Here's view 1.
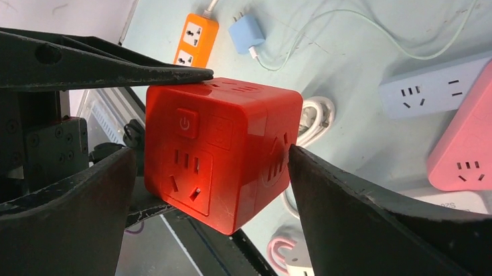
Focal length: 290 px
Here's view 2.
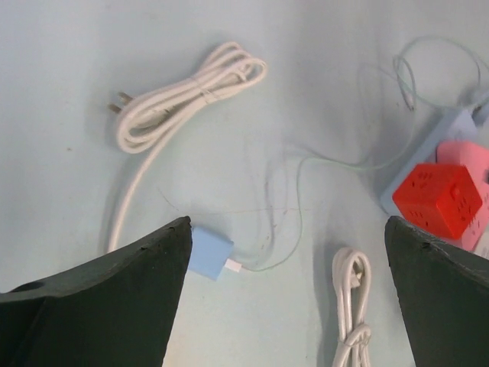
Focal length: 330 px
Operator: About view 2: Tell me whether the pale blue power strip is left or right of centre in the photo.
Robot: Right
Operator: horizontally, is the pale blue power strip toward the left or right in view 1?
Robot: Right
